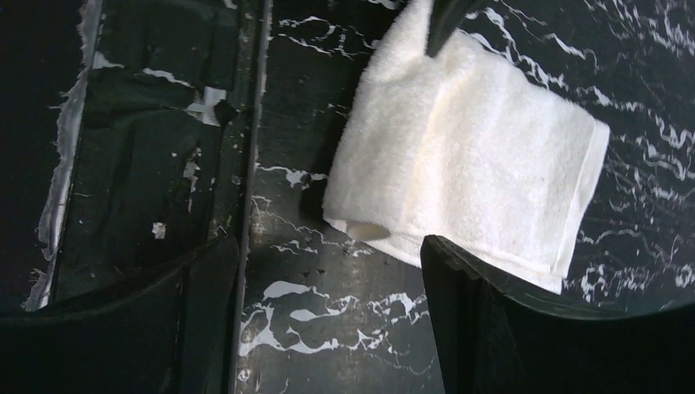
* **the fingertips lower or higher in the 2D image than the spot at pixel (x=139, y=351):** higher
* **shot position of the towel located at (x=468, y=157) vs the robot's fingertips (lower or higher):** higher
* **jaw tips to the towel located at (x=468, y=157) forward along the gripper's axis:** 3.8 in
